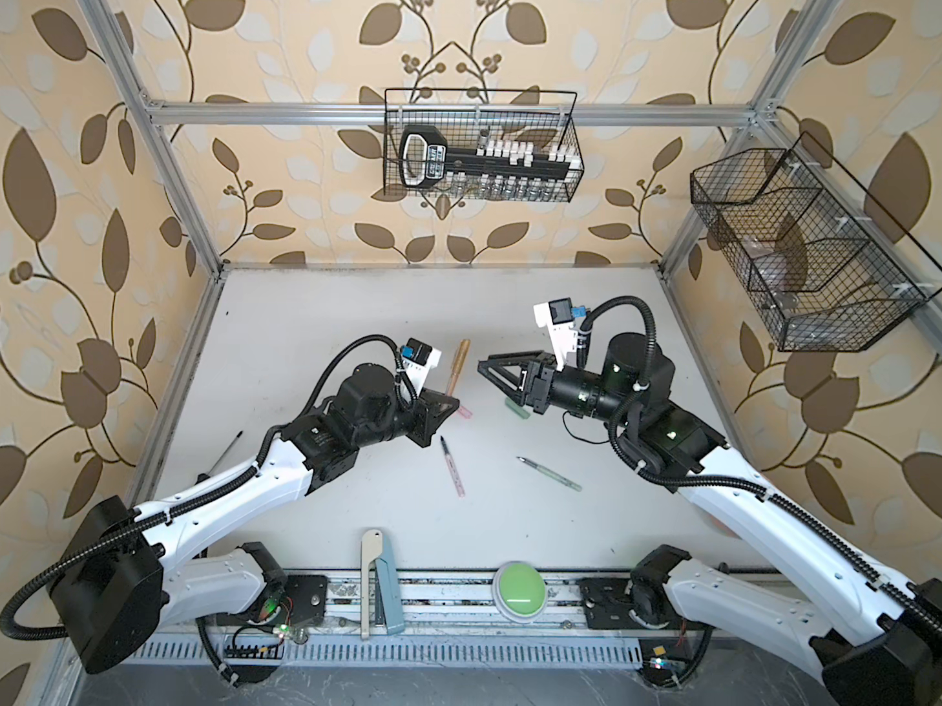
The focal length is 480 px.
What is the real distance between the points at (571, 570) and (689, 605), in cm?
20.7
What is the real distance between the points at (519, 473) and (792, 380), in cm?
53.2
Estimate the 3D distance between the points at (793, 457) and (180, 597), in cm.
100.3
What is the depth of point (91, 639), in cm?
40.8
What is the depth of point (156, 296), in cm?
102.5
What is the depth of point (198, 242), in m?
1.188
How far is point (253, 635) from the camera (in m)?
0.732
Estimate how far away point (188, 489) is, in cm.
48.0
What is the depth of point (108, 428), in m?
0.851
